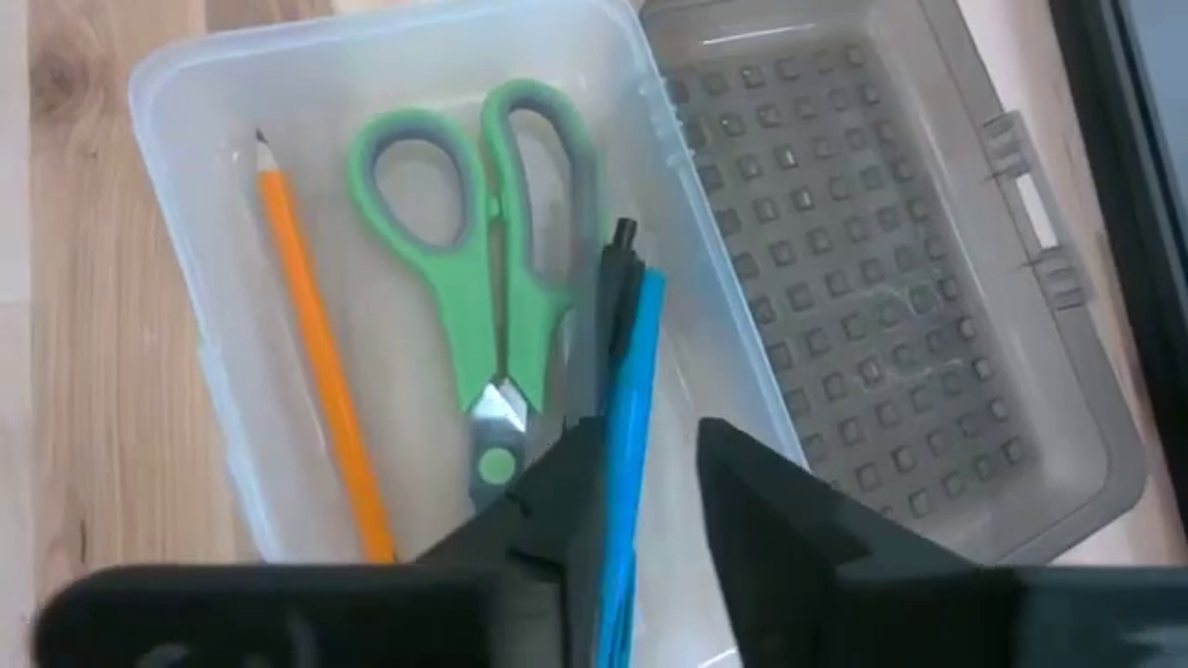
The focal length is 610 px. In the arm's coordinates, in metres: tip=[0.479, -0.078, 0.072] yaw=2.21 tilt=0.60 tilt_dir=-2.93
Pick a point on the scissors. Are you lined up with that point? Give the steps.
Scissors: pixel (502, 377)
Where the gripper would land if lowered vertically: (560, 446)
Gap right in the image ≈ -0.019 m
Gap up in the image ≈ 0.019 m
Image right, in the arm's axes = (cos(yaw), sin(yaw)) = (cos(2.21), sin(2.21)) = (-0.597, 0.803)
Image up, in the arm's axes = (-sin(yaw), cos(yaw)) = (-0.803, -0.597)
Move = gap right × image right + gap up × image up = -0.019 × (-0.597, 0.803) + 0.019 × (-0.803, -0.597) = (-0.004, -0.027) m
New position = tip + move = (0.479, -0.078) + (-0.004, -0.027) = (0.475, -0.105) m
Length of the move = √((-0.004)² + (-0.027)²) = 0.027 m
Lined up (within 0.02 m)? 0.027 ≥ 0.02, so no
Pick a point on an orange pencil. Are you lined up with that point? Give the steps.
Orange pencil: pixel (357, 474)
Where the gripper would land if lowered vertically: (560, 446)
Gap right in the image ≈ -0.057 m
Gap up in the image ≈ -0.008 m
Image right, in the arm's axes = (cos(yaw), sin(yaw)) = (cos(2.21), sin(2.21)) = (-0.597, 0.803)
Image up, in the arm's axes = (-sin(yaw), cos(yaw)) = (-0.803, -0.597)
Move = gap right × image right + gap up × image up = -0.057 × (-0.597, 0.803) + (-0.008) × (-0.803, -0.597) = (0.040, -0.041) m
New position = tip + move = (0.479, -0.078) + (0.040, -0.041) = (0.519, -0.119) m
Length of the move = √(0.040² + (-0.041)²) = 0.057 m
Lined up (within 0.02 m)? 0.057 ≥ 0.02, so no
